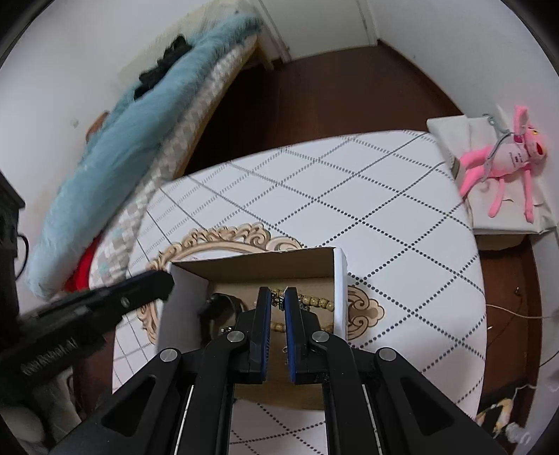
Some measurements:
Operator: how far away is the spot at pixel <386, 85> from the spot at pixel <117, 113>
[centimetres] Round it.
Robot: About 194 centimetres.
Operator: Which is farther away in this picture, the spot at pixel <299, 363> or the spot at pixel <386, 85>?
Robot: I think the spot at pixel <386, 85>.
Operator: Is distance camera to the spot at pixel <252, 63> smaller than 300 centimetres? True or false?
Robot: true
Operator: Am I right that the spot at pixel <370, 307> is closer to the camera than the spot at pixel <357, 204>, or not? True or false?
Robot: true
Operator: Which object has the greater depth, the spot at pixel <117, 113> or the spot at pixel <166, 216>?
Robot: I think the spot at pixel <117, 113>.
